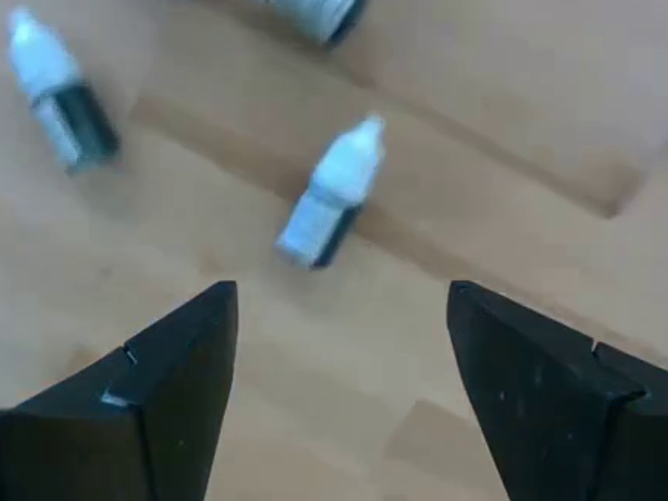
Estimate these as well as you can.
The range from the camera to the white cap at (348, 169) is 14.6 centimetres.
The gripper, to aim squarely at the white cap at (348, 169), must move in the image up.
